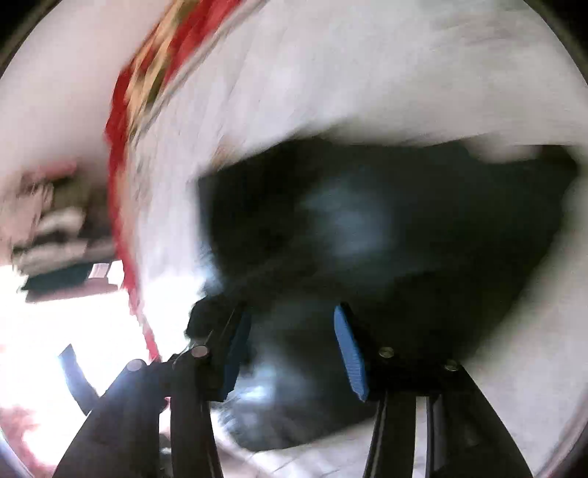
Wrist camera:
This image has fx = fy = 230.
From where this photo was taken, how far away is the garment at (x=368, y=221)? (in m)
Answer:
0.127 meters
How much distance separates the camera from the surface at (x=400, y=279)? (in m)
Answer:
0.118 meters
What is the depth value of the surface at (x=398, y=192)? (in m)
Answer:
0.116 meters
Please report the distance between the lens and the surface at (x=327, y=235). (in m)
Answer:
0.142 meters
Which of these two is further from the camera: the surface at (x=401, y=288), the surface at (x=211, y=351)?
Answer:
the surface at (x=401, y=288)
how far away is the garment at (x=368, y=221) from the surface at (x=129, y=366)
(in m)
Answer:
0.140 meters
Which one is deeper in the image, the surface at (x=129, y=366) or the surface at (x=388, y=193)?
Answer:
the surface at (x=388, y=193)
